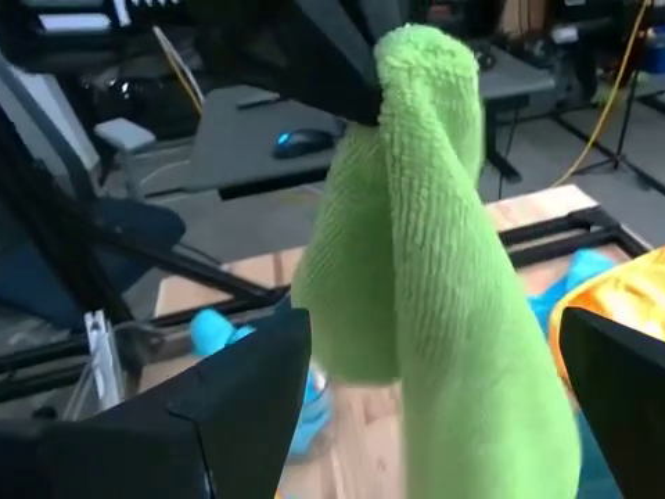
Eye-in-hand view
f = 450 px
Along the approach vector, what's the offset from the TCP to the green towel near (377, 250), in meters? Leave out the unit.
0.023

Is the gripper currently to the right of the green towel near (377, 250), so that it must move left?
yes

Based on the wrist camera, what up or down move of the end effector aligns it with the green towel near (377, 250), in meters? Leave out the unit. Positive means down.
-0.011

